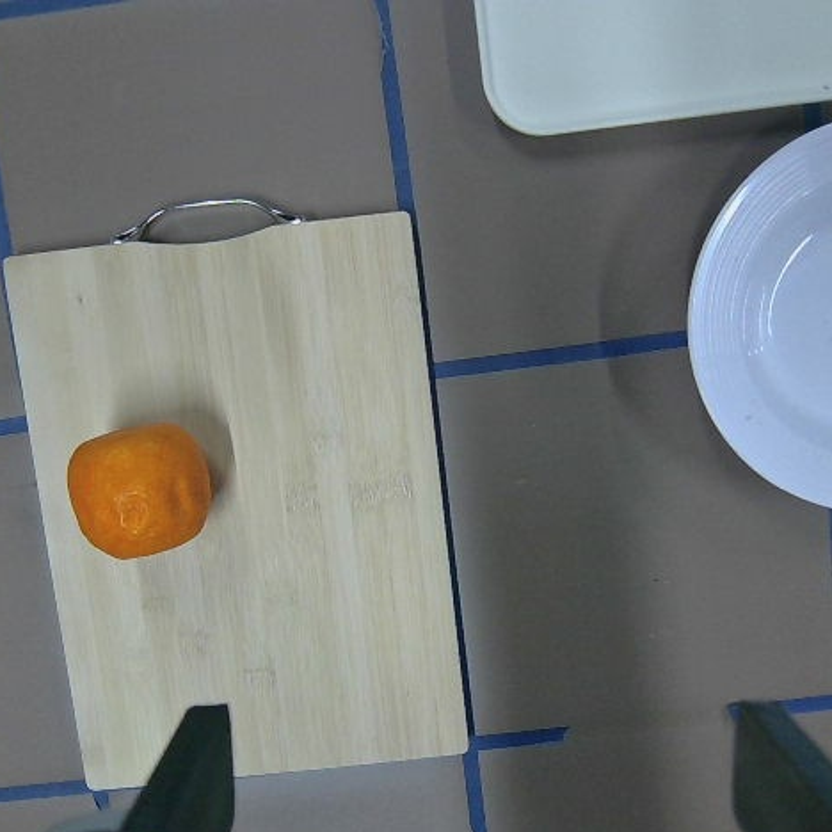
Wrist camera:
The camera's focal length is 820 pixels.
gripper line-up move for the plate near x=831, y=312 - Right: 235 mm; up: 92 mm.
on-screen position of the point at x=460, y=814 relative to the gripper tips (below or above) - Below.
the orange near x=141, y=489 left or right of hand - Left.
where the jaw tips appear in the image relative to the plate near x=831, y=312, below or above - Below.
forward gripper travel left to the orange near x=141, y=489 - 274 mm.
